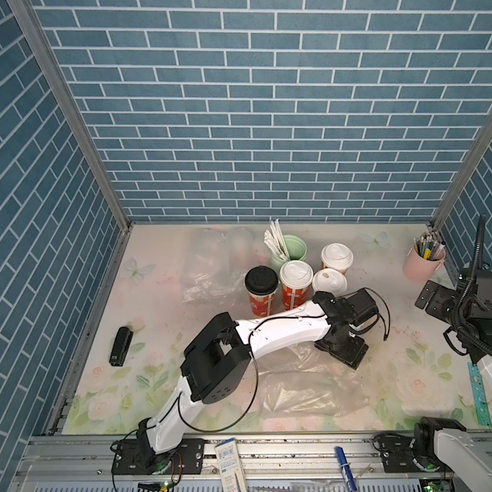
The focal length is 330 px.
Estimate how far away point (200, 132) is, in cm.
98.2
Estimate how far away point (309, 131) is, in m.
0.98
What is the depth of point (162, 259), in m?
1.11
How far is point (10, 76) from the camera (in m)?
0.72
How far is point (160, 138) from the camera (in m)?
1.00
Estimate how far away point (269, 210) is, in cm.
123.4
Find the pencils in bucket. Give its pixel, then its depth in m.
(431, 246), 0.965 m
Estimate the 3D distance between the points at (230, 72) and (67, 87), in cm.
44.0
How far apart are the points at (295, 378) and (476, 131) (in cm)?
90.4
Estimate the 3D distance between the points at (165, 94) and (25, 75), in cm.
31.7
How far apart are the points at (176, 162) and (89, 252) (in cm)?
39.8
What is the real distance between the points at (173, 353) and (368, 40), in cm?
95.1
